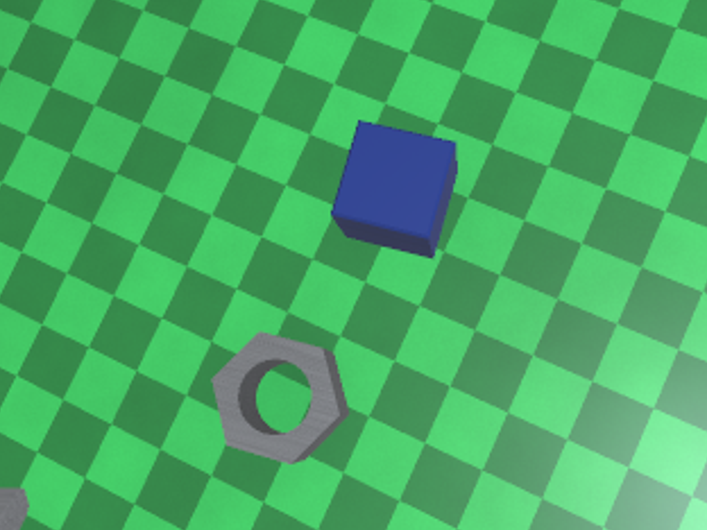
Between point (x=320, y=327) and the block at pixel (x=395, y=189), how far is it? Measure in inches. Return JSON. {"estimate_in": 1.9}
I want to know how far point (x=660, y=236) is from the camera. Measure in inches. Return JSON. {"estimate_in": 8.1}
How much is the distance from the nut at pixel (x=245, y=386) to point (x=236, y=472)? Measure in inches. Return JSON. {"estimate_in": 1.1}
